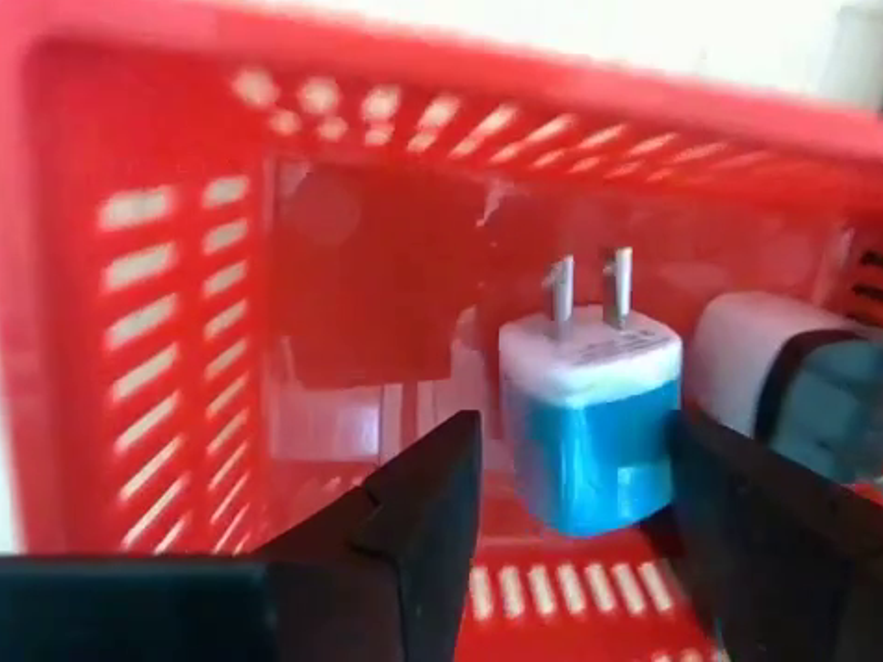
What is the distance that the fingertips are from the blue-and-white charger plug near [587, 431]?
8 mm
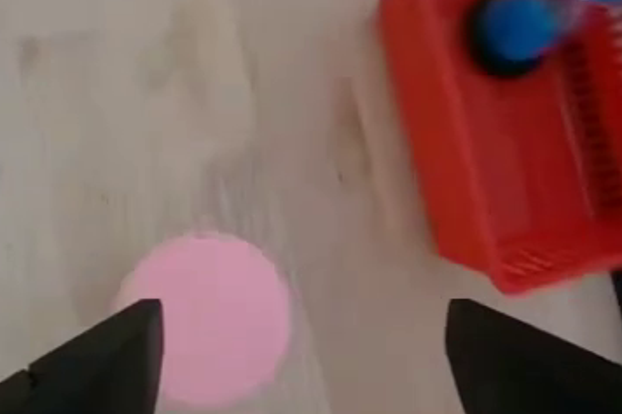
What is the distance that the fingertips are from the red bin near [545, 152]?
216 mm
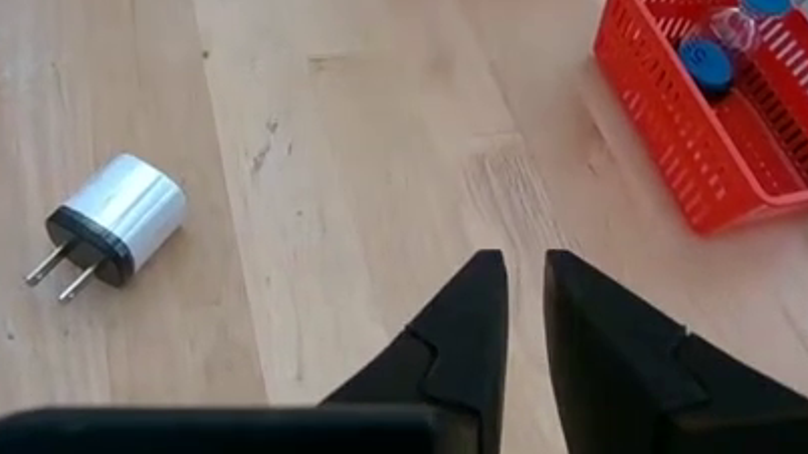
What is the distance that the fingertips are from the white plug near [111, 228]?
162 mm
